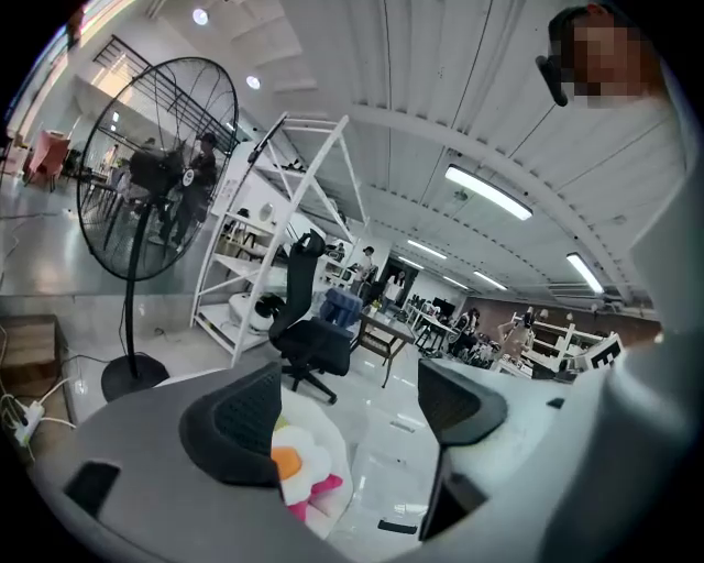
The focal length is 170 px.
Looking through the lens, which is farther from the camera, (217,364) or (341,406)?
(341,406)

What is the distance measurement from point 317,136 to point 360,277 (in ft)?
9.198

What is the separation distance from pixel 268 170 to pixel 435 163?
7.372 feet

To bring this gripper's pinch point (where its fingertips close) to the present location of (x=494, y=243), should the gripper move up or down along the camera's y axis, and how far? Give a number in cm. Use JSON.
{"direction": "up", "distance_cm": 90.5}

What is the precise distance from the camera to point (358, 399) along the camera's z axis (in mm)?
1297

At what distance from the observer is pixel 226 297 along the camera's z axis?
1.412m

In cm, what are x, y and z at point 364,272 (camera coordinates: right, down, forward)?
(21.9, -18.7, 361.4)

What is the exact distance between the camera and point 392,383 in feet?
5.944

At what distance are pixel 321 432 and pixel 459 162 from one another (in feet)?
9.917

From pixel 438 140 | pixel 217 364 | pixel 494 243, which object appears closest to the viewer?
pixel 217 364

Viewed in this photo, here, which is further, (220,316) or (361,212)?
(361,212)

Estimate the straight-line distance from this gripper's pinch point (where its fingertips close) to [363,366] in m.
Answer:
2.110

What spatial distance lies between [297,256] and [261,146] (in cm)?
101.3

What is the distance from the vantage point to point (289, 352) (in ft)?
2.983

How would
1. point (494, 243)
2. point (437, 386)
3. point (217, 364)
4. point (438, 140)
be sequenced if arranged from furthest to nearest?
point (494, 243)
point (438, 140)
point (217, 364)
point (437, 386)

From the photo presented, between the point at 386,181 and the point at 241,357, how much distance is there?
3650 millimetres

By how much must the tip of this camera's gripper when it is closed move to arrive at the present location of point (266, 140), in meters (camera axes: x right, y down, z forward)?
(-0.719, -1.193, 0.902)

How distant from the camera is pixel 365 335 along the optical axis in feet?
6.705

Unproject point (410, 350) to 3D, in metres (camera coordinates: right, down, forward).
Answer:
(1.260, 1.564, 3.466)

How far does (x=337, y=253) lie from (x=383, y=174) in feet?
6.055

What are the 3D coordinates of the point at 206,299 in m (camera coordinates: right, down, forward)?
(-1.315, 0.169, 1.183)

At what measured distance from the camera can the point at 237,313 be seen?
1.148 metres

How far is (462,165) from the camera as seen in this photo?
69.50 inches

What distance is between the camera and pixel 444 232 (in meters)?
3.935

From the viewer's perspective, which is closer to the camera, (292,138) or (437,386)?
(437,386)

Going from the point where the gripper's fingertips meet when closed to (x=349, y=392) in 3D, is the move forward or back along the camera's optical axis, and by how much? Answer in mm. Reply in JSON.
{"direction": "forward", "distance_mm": 1244}

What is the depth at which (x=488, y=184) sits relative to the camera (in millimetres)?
1442
